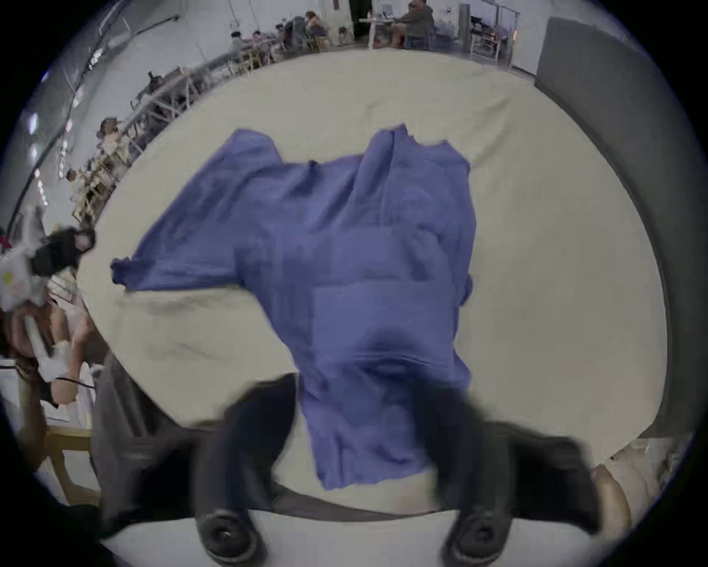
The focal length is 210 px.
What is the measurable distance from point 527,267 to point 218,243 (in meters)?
0.324

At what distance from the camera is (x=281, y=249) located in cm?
17.8

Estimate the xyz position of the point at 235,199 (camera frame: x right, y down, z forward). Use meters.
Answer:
(-0.144, -0.103, 0.217)

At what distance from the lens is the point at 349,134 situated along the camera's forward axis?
0.829 ft

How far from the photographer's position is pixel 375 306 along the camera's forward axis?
143 mm

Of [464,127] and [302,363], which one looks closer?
[302,363]

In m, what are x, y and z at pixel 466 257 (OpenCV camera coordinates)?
(0.094, -0.022, 0.159)

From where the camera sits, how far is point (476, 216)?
181 millimetres

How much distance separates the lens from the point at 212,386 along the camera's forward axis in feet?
0.506

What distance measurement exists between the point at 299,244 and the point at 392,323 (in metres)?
0.103

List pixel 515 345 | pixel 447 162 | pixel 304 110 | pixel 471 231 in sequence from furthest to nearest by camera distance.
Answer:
pixel 304 110 > pixel 447 162 > pixel 471 231 > pixel 515 345

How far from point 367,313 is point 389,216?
0.287ft

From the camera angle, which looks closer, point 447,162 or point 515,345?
point 515,345

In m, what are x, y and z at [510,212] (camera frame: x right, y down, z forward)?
(0.172, -0.077, 0.179)

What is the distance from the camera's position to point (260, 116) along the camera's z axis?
338mm

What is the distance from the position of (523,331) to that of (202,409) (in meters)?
0.308

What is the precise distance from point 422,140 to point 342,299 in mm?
242

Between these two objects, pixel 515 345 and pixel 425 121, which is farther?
pixel 425 121

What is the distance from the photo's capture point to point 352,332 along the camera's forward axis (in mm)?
143

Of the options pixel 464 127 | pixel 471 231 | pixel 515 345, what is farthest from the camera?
pixel 464 127

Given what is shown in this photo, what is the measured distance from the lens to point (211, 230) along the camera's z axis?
0.691 feet

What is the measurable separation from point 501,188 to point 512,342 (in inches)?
6.90

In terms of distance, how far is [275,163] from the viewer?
0.232 meters
